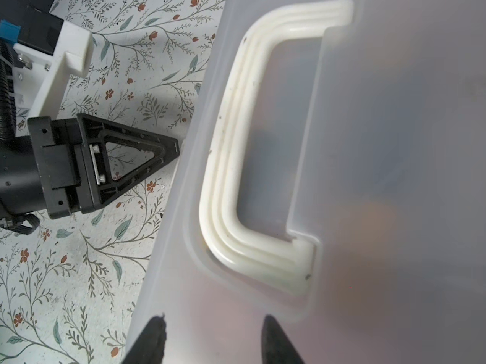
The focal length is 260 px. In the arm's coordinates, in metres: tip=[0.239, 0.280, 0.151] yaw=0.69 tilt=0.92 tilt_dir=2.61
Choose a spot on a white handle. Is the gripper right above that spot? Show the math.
White handle: at (222, 159)
Where the gripper would land: (280, 308)
Gap right in the picture: about 0.003 m
Gap up in the picture: about 0.069 m
Picture right, in the arm's axes = (cos(yaw), sin(yaw)) = (cos(0.69), sin(0.69)) = (0.771, 0.637)
Picture up, in the arm's axes = (-sin(yaw), cos(yaw)) = (-0.637, 0.771)
Move = gap right * picture right + gap up * picture up = 0.003 * (0.771, 0.637) + 0.069 * (-0.637, 0.771) = (-0.042, 0.055) m
Target = tip + move = (0.239, 0.280) + (-0.042, 0.055) = (0.197, 0.335) m
Distance to move = sqrt((-0.042)^2 + 0.055^2) = 0.069 m
Lined up (within 0.02 m)? 0.069 >= 0.02, so no
